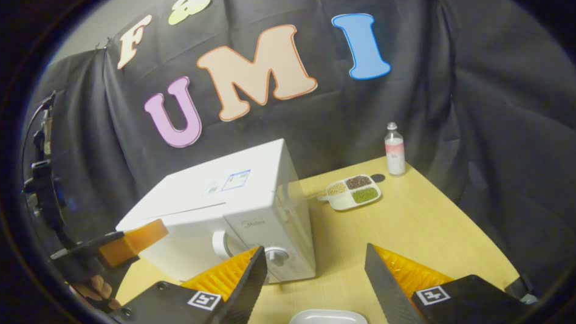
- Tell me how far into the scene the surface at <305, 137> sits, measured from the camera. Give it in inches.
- 27.0 in
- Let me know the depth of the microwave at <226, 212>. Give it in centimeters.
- 25.5 cm
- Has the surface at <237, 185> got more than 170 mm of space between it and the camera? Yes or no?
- yes
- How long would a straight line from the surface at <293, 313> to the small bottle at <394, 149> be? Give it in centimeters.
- 55.2 cm
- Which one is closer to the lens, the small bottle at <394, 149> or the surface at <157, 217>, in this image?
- the surface at <157, 217>
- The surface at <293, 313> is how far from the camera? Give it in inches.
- 10.4 in
